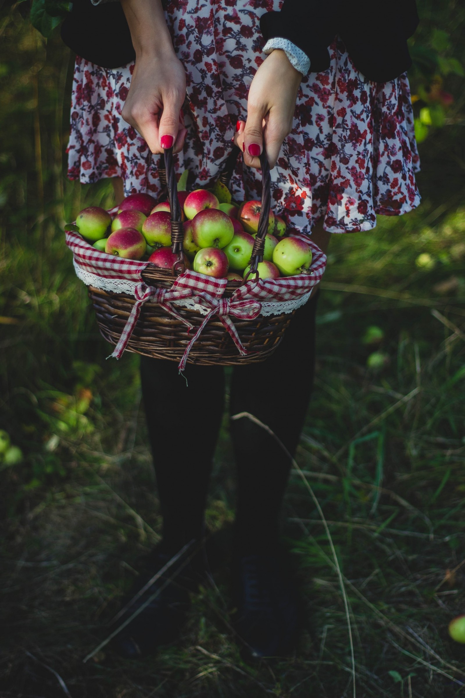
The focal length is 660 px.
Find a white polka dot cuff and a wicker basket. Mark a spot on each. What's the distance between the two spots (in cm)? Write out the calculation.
White polka dot cuff: at (290, 53), depth: about 76.2 cm
Wicker basket: at (189, 320), depth: about 77.5 cm
Gap across the image: about 32.8 cm
Depth gap = 77.5 - 76.2 = 1.3 cm
Total distance = sqrt(gap across the image^2 + depth gap^2) = sqrt(32.8^2 + 1.3^2) = 32.8 cm
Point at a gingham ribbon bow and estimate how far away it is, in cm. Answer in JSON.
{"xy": [155, 298], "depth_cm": 76.6}
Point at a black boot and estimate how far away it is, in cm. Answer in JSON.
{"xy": [158, 602], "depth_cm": 111.2}
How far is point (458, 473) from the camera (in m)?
1.368
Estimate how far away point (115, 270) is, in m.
0.764
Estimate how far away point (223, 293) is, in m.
0.759
